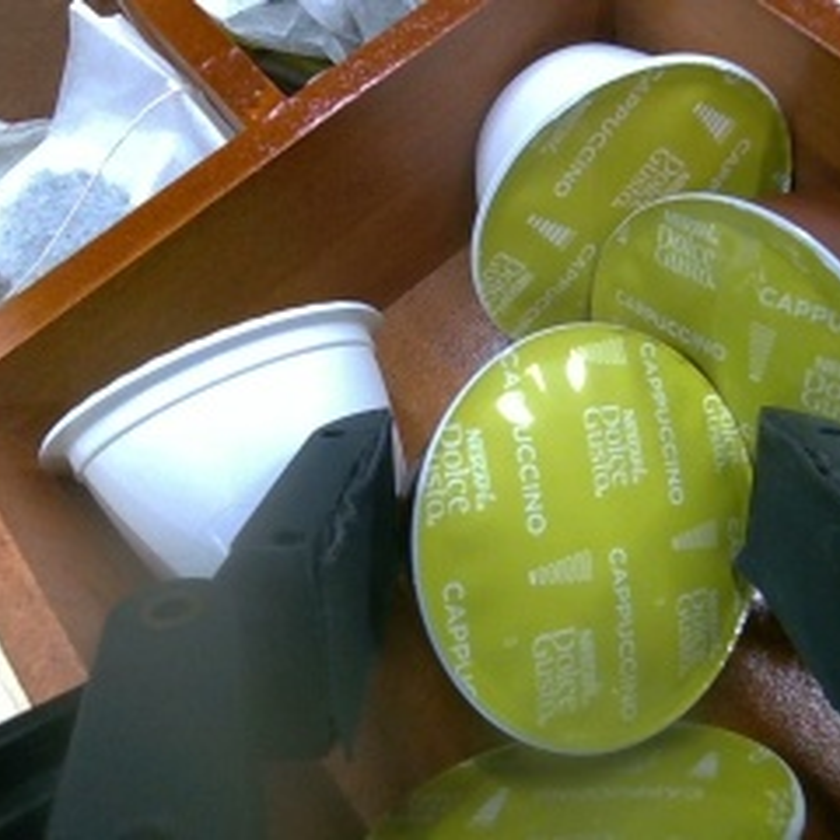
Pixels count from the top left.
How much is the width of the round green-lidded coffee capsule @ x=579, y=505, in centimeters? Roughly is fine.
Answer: I'd say 4 cm.
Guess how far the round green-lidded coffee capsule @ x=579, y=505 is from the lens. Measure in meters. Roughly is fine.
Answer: Close to 0.09 m.
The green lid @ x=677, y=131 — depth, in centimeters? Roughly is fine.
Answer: Close to 11 cm.
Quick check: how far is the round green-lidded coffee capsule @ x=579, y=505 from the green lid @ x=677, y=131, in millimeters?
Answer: roughly 58 mm
